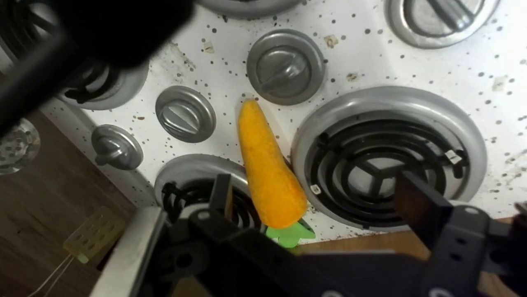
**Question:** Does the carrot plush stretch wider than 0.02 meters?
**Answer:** Yep.

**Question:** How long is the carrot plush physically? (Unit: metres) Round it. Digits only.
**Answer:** 0.10

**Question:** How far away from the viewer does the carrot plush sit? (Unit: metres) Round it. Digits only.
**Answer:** 0.24

